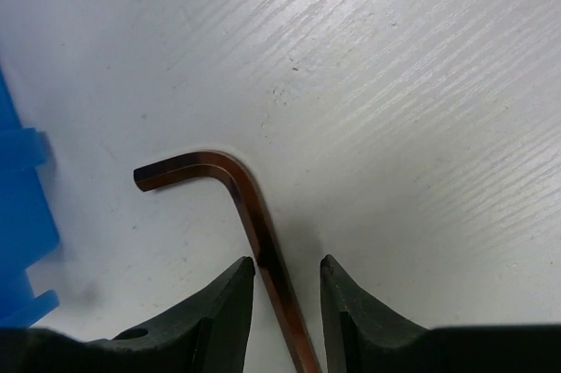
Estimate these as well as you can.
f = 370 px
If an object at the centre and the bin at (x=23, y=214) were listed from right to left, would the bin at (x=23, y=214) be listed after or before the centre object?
after

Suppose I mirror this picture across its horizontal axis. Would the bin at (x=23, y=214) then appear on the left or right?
left

